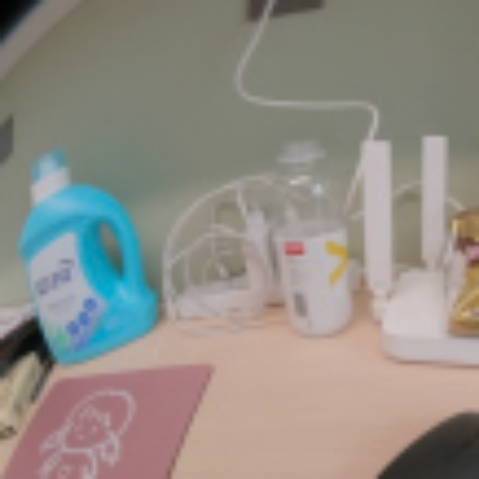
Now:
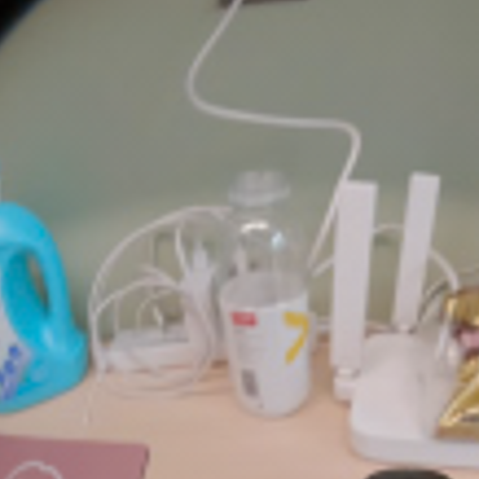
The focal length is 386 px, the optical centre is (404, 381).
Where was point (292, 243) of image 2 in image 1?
[330, 197]
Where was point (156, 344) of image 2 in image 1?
[221, 292]
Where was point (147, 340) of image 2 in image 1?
[213, 290]
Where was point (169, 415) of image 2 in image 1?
[232, 343]
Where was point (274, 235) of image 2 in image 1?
[315, 185]
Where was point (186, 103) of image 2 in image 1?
[234, 98]
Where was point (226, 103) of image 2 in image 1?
[268, 96]
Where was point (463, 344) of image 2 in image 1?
[468, 255]
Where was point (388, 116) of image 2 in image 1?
[403, 95]
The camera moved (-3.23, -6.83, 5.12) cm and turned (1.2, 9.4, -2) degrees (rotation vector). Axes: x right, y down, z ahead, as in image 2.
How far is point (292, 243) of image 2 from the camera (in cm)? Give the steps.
Match in image 1: (330, 197)
Lens distortion: too large to triangulate
Estimated depth: about 23.4 cm
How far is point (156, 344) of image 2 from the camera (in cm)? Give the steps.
Match in image 1: (221, 292)
Lens distortion: too large to triangulate
Estimated depth: about 31.7 cm
